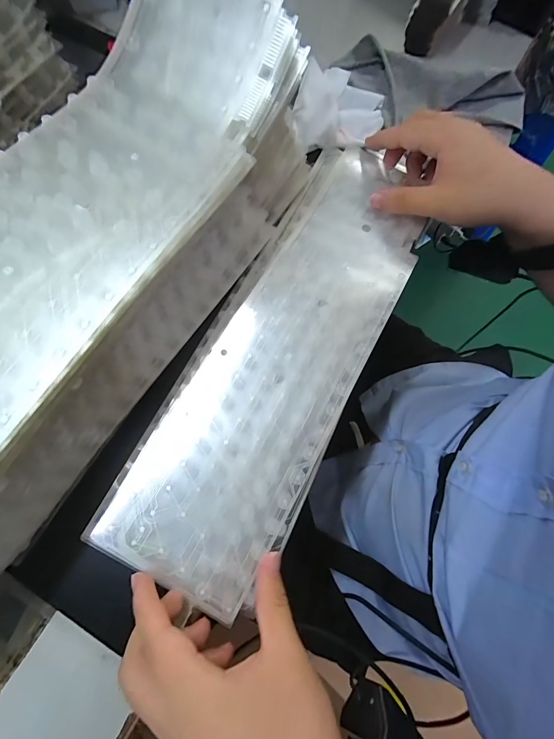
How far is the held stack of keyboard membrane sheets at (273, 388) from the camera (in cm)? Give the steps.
Edge pixels: (396, 174), (153, 577)
Actual size: about 39.7 cm
Apparent size = sqrt((396 - 153)^2 + (577 - 174)^2) = 471 px
Focal length: about 330 px
Distance = focal length * actual size / apparent size = 330 * 39.7 / 471 = 27.8 cm
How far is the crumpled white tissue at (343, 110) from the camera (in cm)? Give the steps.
Edge pixels: (313, 57), (313, 150)
Actual size: about 9.2 cm
Apparent size = 150 - 57 = 93 px
Distance = focal length * actual size / apparent size = 330 * 9.2 / 93 = 32.6 cm
